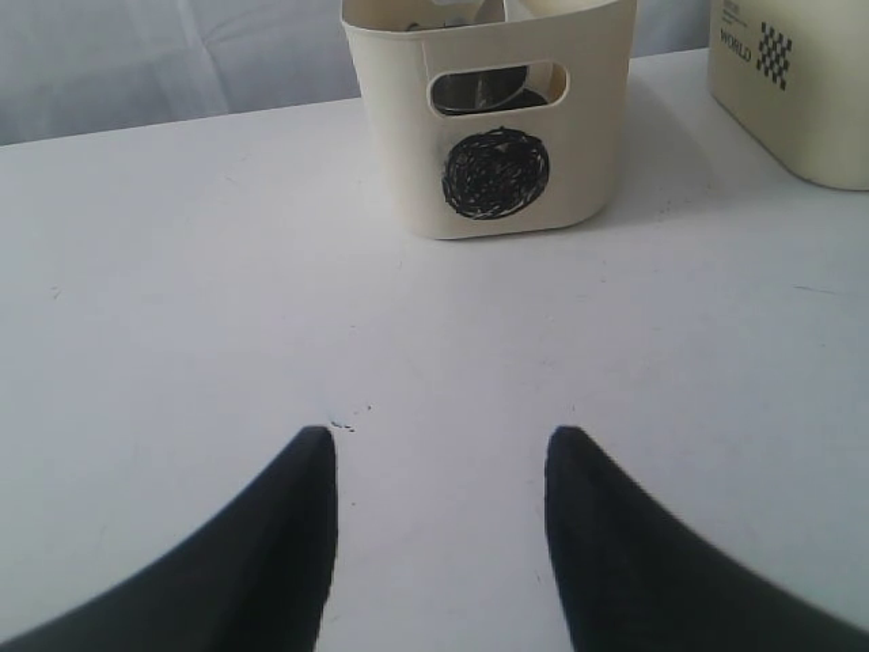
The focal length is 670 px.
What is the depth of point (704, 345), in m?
0.348
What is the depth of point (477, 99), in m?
0.414
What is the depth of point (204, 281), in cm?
44.8
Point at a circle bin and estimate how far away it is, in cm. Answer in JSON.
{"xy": [599, 136], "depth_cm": 40.7}
